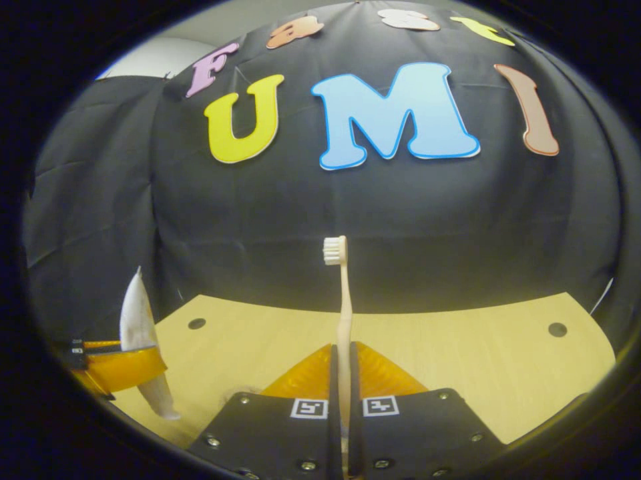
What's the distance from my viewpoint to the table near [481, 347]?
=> ~10.5 inches
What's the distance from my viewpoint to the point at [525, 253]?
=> ~12.9 inches
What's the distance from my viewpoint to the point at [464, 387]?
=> ~7.7 inches
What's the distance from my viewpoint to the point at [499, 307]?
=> ~13.8 inches
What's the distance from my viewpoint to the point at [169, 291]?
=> ~27.2 inches
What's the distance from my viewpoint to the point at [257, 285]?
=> ~25.4 inches
